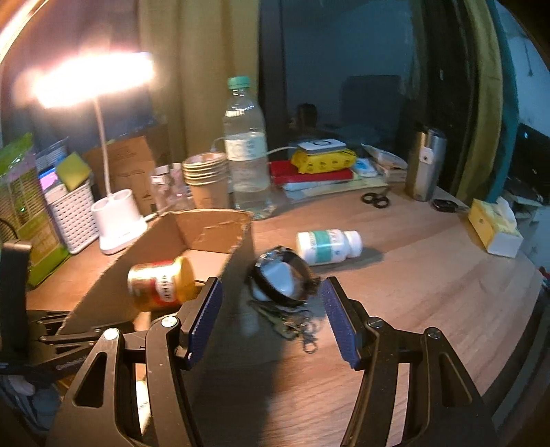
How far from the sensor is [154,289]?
0.578ft

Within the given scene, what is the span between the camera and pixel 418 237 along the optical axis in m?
0.287

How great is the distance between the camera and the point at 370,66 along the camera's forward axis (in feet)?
1.784

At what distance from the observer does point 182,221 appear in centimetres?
27.5

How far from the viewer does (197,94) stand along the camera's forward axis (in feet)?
1.270

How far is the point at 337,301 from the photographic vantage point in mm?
91

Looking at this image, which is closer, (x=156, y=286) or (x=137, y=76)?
(x=156, y=286)

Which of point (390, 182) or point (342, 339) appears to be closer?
point (342, 339)

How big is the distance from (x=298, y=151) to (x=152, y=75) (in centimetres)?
38.3

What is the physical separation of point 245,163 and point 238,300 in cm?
19.5

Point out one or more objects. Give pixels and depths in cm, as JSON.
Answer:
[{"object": "white pill bottle", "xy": [328, 246], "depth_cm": 24.0}, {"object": "can", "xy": [161, 283], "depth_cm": 17.8}, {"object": "box", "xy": [206, 234], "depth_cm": 27.8}]

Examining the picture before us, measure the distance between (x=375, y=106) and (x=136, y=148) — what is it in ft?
2.544

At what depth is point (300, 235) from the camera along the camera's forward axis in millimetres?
254

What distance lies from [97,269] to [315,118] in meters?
0.665

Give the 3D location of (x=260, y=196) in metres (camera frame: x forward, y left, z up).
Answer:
(0.348, 0.019, 0.047)

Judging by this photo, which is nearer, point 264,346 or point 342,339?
point 342,339

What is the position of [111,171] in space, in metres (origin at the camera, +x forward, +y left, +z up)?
(0.327, 0.322, 0.106)

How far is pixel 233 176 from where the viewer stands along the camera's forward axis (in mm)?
327
